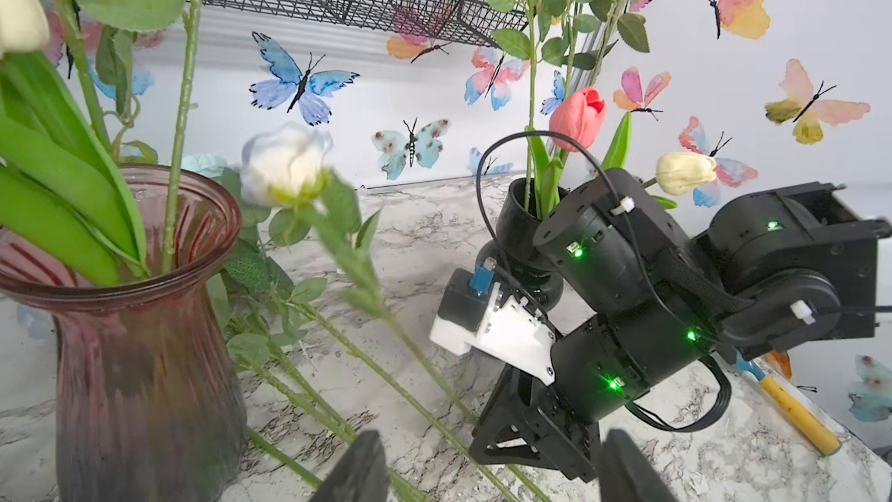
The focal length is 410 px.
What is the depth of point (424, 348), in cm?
46.2
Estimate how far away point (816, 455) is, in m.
0.518
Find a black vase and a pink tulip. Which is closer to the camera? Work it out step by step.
Black vase: pixel (510, 233), depth ≈ 41.3 cm
Pink tulip: pixel (580, 116), depth ≈ 27.7 cm
Depths: 27.7 < 41.3
Closer: pink tulip
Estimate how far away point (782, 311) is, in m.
0.192
